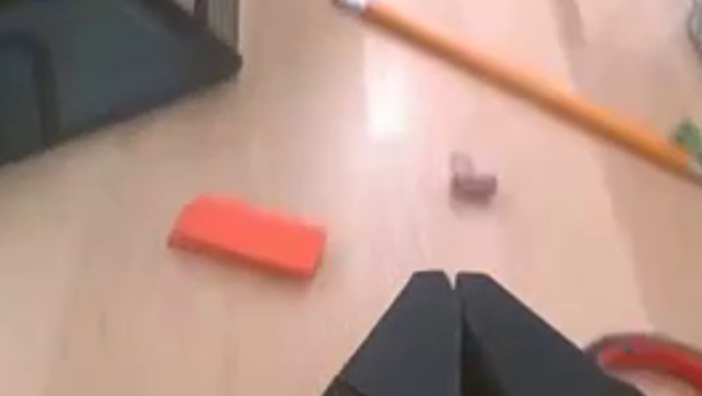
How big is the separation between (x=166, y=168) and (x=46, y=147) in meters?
0.043

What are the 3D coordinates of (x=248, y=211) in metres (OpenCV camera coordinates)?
(-0.035, 0.005, 0.293)

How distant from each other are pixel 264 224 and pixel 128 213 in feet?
0.155

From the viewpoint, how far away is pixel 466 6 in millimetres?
420

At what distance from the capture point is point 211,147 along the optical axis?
0.324 m

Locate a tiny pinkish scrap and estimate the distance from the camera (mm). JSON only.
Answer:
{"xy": [469, 182], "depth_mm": 321}

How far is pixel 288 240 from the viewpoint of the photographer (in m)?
0.285

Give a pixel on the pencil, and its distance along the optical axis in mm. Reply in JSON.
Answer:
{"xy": [517, 86], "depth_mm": 372}

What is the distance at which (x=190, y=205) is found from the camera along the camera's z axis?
0.292m

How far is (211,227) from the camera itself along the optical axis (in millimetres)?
286

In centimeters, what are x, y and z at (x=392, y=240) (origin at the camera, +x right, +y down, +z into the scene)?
(1.4, 1.5, 30.0)

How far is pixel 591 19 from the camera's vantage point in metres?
0.425

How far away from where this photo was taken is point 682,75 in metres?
0.399

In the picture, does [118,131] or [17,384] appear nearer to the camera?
[17,384]

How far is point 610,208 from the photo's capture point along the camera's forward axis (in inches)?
12.82

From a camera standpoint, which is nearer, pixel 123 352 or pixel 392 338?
pixel 392 338

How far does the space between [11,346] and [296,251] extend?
0.090m

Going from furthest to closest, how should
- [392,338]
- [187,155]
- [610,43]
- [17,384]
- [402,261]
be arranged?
[610,43] → [187,155] → [402,261] → [17,384] → [392,338]

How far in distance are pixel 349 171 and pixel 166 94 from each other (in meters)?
0.077
